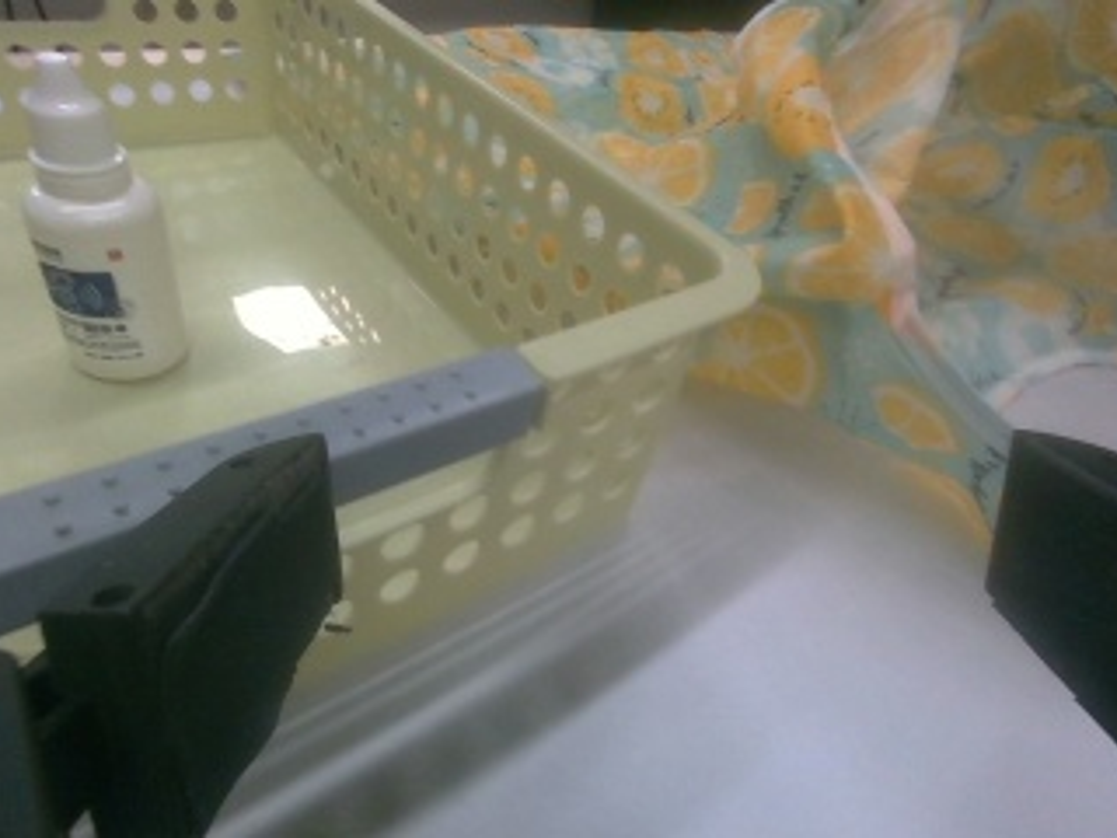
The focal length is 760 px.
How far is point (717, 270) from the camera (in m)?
0.163
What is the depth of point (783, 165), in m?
0.213
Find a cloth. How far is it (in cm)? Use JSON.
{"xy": [1069, 186], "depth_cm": 32.0}
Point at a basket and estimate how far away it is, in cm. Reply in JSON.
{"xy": [417, 253], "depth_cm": 26.9}
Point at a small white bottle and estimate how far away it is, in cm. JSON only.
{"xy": [92, 214], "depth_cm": 18.4}
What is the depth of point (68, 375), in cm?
21.4
